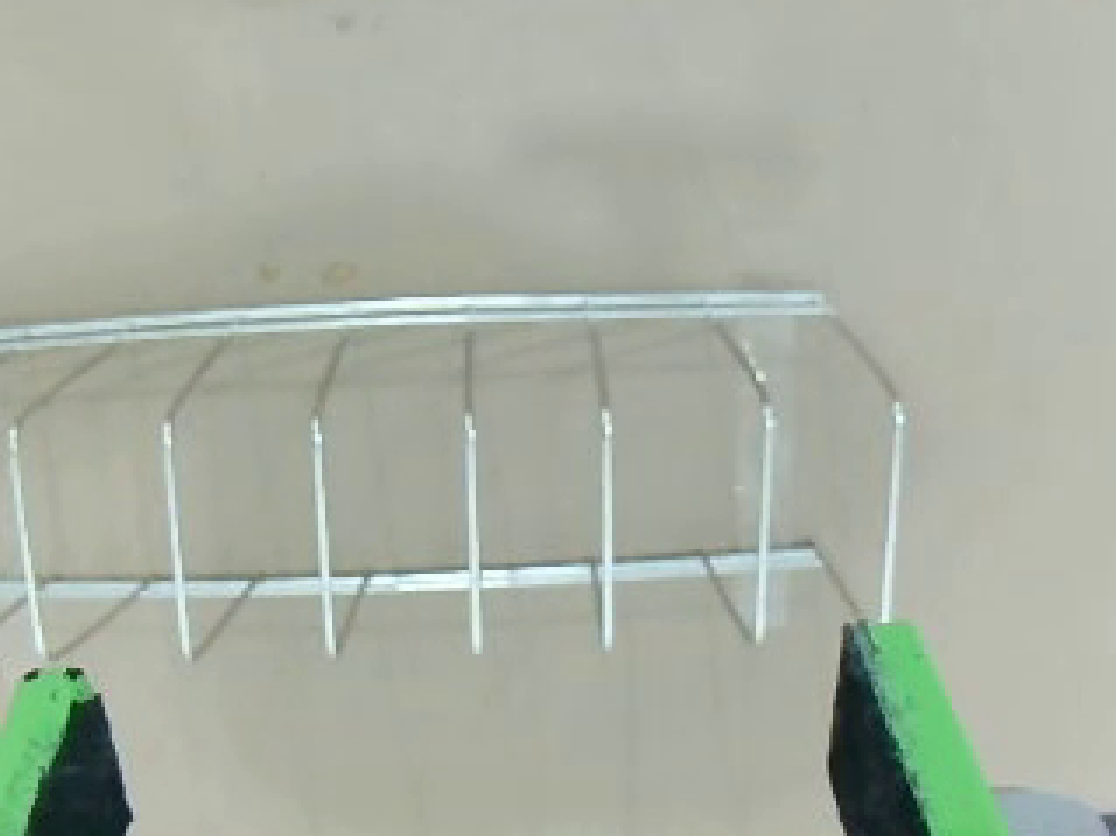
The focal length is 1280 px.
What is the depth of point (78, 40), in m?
0.38
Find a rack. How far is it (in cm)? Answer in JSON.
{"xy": [313, 428], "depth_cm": 40.7}
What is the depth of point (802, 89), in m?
0.38
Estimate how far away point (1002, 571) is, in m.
0.42
